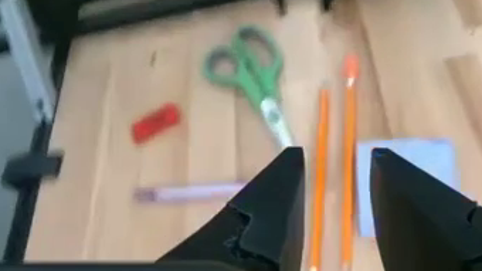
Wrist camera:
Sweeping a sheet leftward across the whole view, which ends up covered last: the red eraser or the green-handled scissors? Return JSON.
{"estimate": "the red eraser"}
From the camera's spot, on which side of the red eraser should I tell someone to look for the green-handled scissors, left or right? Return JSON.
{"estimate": "right"}
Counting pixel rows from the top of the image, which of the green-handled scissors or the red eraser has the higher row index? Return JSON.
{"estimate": "the red eraser"}
